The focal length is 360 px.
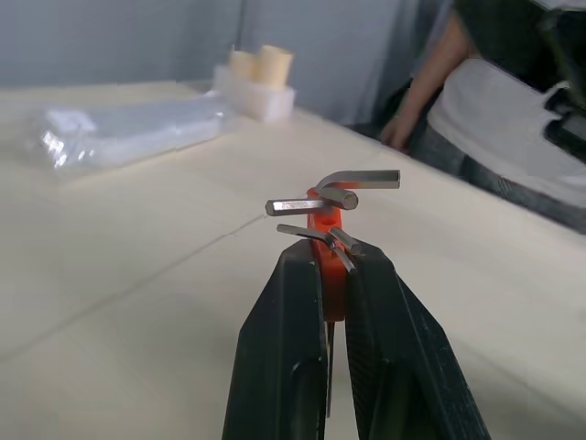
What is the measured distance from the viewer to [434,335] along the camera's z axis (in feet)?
0.212

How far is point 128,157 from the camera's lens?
1.328 feet

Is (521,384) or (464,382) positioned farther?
(521,384)

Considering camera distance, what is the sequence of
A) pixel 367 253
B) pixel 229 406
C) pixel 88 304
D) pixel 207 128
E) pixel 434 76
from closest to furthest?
1. pixel 229 406
2. pixel 367 253
3. pixel 88 304
4. pixel 207 128
5. pixel 434 76

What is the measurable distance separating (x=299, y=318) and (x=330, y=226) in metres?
0.035

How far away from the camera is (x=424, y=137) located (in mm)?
884

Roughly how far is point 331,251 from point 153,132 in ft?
1.295

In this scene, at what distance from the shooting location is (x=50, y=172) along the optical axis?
0.351m

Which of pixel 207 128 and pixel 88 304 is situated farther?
pixel 207 128

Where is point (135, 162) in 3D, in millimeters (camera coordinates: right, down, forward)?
(-181, -67, 415)

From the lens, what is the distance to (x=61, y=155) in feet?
1.126

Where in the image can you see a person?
(494, 109)

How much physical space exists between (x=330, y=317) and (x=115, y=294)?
0.217 m

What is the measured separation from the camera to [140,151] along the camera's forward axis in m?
0.416

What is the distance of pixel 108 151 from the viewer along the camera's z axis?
38.0cm

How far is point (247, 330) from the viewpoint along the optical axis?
0.219 ft

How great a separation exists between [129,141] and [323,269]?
380 millimetres

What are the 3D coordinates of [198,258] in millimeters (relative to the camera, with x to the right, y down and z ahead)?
(-79, 32, 302)
